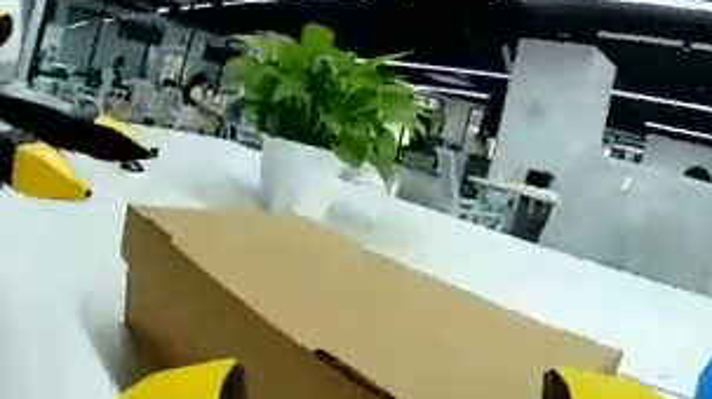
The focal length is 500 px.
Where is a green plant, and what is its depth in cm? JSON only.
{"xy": [309, 92], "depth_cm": 81.0}
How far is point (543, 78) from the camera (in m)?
5.667
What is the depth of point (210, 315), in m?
0.231
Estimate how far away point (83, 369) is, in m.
0.246
